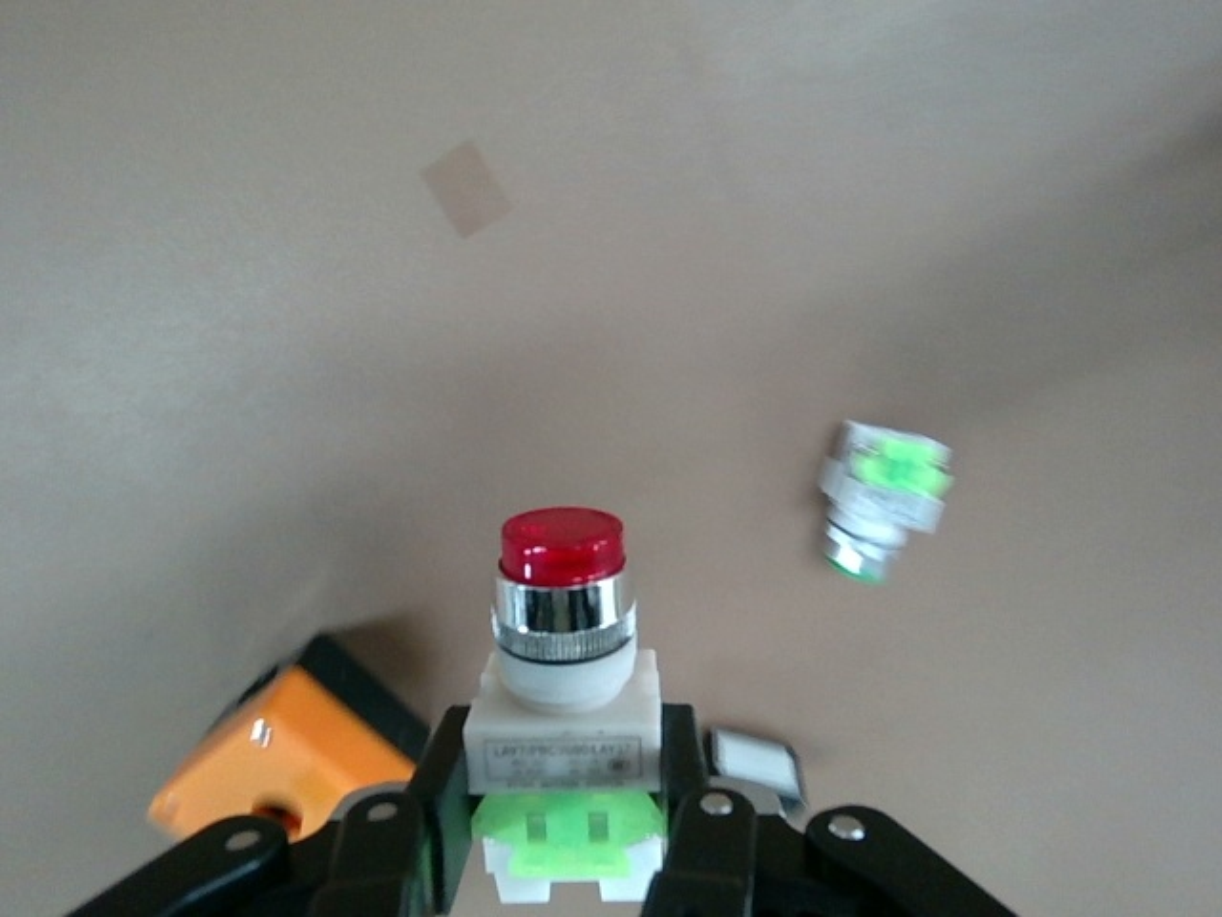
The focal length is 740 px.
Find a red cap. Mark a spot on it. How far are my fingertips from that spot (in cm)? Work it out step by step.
Where the fingertips would meet: pixel (570, 746), depth ≈ 16.4 cm
Red cap: pixel (558, 545), depth ≈ 13.4 cm
Forward = object depth - fingertip depth = 13.4 - 16.4 = -3.0 cm
Right of the fingertips ≈ 0.0 cm
Down from the fingertips ≈ -4.8 cm
Straight-line distance = √(forward² + right² + down²) = √((-3.0)² + 0.0² + (-4.8)²) = 5.7 cm
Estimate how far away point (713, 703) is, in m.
0.364
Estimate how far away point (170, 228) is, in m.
0.284
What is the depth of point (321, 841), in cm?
11.6
